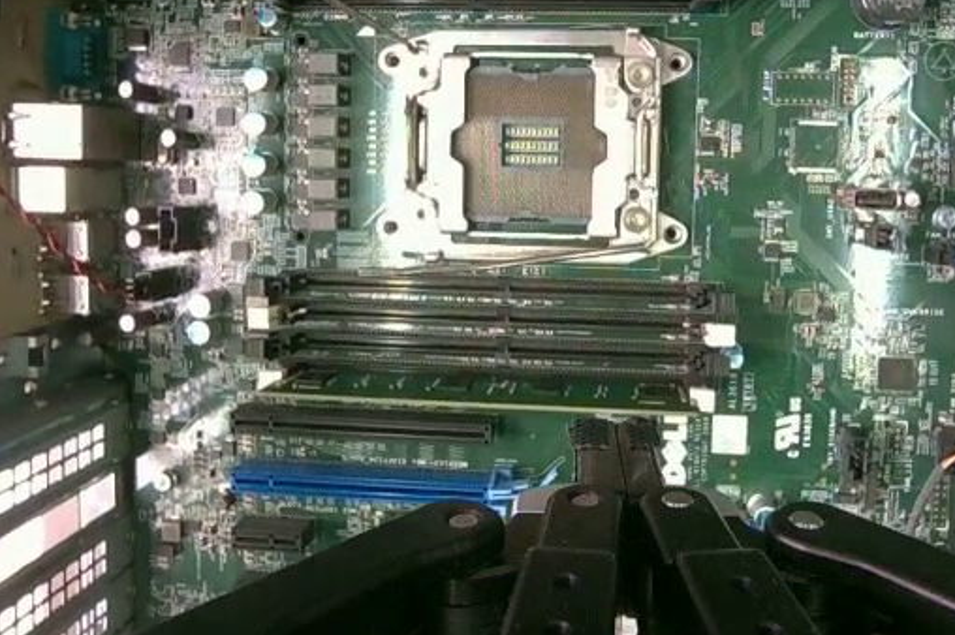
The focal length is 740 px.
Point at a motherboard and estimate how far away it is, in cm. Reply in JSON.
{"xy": [480, 183], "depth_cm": 24.6}
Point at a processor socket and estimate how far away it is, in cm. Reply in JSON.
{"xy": [534, 126], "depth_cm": 24.4}
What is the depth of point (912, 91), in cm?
23.7
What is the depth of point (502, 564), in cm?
9.7
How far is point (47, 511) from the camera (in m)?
0.227
